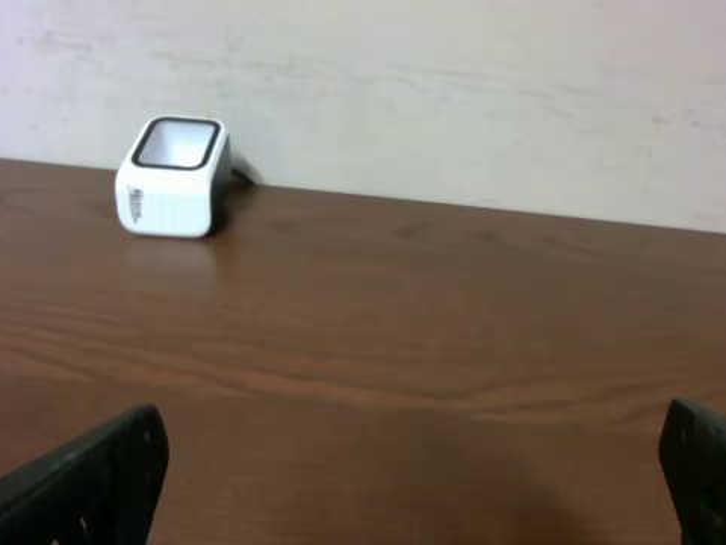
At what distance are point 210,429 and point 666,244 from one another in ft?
1.698

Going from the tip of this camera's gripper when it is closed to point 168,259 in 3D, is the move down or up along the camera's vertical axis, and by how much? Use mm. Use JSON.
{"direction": "up", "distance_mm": 46}

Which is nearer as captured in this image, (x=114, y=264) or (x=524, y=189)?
(x=114, y=264)

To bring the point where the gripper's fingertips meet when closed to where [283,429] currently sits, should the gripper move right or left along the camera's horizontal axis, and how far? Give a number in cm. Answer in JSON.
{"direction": "left", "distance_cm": 5.5}

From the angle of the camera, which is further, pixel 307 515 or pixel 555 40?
pixel 555 40

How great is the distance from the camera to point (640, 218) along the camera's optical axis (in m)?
0.581

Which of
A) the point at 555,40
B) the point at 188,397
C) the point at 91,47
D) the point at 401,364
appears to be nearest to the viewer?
the point at 188,397

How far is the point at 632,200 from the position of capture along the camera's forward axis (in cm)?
57.1

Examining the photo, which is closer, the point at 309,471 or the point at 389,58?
the point at 309,471

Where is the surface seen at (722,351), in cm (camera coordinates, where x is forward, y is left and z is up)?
(37.9, -29.7, -6.6)

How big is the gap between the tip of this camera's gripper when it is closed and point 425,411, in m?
0.231

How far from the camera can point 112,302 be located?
0.402 meters

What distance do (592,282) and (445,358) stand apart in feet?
0.654

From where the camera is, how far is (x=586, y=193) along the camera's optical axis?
57.3cm

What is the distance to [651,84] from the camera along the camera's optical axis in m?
0.505

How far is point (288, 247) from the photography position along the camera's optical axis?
49.1 centimetres

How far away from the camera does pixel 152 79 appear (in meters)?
0.568

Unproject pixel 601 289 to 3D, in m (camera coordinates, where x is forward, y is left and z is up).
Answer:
(0.449, -0.227, -0.017)

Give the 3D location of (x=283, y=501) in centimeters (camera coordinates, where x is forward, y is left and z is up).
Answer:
(25.9, 4.1, -11.9)

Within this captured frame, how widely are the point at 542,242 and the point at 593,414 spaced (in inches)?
9.79

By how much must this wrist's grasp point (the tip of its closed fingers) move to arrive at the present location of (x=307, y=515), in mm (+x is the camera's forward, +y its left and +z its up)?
(158, 36, -89)

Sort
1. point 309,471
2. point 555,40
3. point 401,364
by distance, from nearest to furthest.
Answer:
point 309,471
point 401,364
point 555,40

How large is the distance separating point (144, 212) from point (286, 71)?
0.215 metres

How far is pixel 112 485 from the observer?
0.264 feet

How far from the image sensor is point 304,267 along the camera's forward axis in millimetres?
459

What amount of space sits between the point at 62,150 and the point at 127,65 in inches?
5.69

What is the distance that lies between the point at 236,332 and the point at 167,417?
8.5 centimetres
